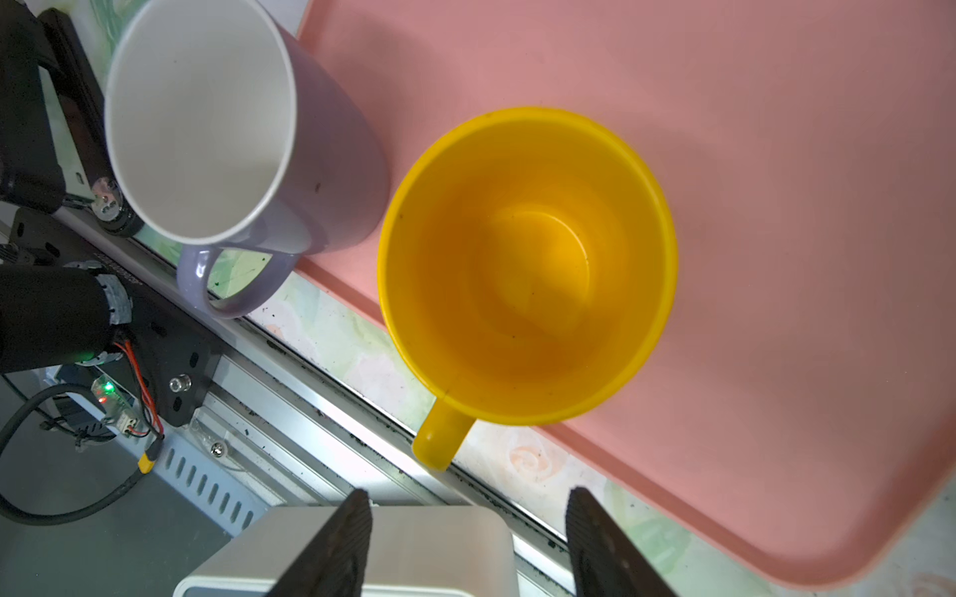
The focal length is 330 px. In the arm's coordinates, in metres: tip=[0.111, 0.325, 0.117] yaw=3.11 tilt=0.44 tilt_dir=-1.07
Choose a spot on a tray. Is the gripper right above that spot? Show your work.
Tray: at (775, 154)
Spot straight below the gripper: (506, 392)
Offset right in the image ≈ 0.126 m
Offset up in the image ≈ 0.115 m
Image right, in the arm's axes = (cos(yaw), sin(yaw)) = (cos(3.11), sin(3.11)) = (-1.000, 0.032)
Image up, in the arm's axes = (-sin(yaw), cos(yaw)) = (-0.032, -1.000)
Move = offset right × image right + offset up × image up = 0.126 × (-1.000, 0.032) + 0.115 × (-0.032, -1.000) = (-0.130, -0.111) m
New position = tip + move = (0.111, 0.325) + (-0.130, -0.111) = (-0.019, 0.214) m
Distance to move = √((-0.130)² + (-0.111)²) = 0.171 m
Lined up (within 0.02 m)? 0.171 ≥ 0.02, so no
